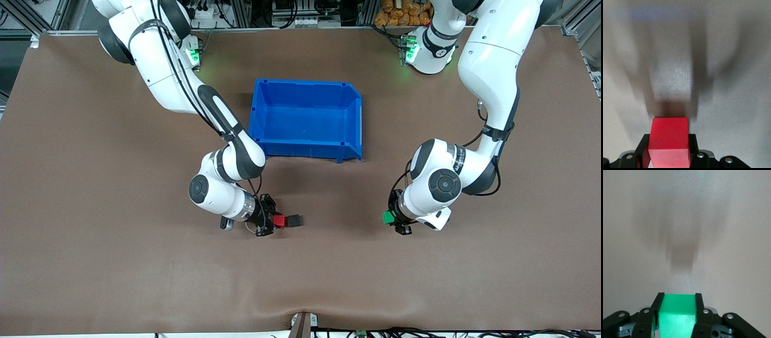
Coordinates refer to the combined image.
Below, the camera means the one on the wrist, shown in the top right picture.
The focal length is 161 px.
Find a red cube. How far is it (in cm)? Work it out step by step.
Pixel: (670, 142)
Opposite edges: (648, 143), (688, 143)
Size in the image = 688 - 648 = 40 px
True size ≈ 3.5 cm
Depth = focal length * true size / size in the image = 161 * 3.5 / 40 = 14.1 cm
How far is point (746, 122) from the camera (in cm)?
17.4
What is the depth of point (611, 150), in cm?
21.5
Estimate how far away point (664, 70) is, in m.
0.141
